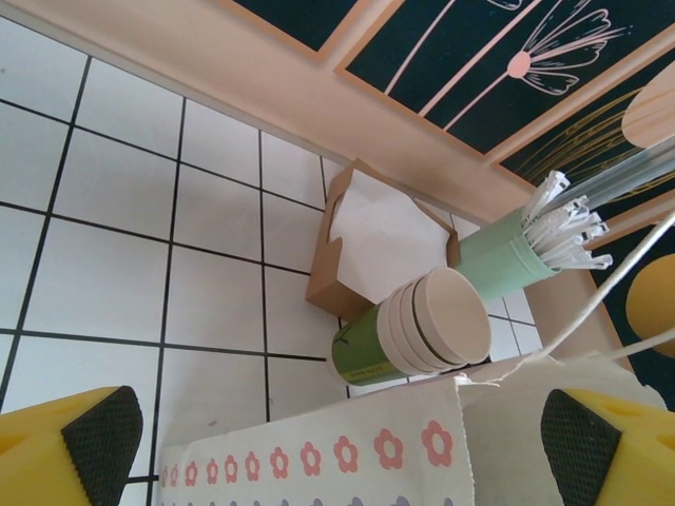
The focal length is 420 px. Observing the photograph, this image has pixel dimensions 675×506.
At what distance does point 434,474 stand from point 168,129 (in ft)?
1.429

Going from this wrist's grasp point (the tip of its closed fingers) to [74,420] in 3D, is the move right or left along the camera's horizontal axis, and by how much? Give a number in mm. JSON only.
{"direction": "left", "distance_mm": 48}

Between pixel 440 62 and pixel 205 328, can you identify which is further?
pixel 440 62

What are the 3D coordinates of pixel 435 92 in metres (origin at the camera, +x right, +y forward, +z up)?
(0.138, 0.577, 0.227)

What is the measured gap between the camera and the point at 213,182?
461 mm

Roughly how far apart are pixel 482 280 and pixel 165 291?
42.7 centimetres

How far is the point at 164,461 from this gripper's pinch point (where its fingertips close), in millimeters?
275

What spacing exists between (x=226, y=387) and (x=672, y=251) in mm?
771

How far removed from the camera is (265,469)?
0.208 metres

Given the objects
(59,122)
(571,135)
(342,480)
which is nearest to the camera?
(342,480)

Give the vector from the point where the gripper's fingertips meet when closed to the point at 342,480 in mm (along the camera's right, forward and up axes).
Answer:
(1, 78, -59)

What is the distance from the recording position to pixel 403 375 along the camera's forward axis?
38.5 cm

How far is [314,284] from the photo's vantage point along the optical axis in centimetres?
46.9

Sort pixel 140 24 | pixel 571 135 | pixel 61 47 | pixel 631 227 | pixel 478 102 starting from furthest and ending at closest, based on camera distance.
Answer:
pixel 631 227 > pixel 571 135 > pixel 478 102 > pixel 140 24 > pixel 61 47

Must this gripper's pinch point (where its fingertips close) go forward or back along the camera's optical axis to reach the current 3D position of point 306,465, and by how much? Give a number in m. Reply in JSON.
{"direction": "forward", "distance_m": 0.096}

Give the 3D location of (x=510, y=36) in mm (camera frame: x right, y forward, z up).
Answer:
(218, 512, 272)

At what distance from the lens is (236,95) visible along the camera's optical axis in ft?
1.769

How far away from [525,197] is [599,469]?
84.6 cm

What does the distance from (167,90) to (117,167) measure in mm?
136

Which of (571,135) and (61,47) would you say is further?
(571,135)

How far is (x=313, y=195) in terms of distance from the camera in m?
0.558

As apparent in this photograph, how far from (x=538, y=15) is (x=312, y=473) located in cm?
55.1

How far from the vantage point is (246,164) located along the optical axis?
504 millimetres

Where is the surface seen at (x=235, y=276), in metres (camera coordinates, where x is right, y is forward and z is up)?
(-0.102, 0.426, -0.022)

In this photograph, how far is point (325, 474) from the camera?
180mm

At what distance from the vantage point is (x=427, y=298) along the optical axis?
0.344 metres
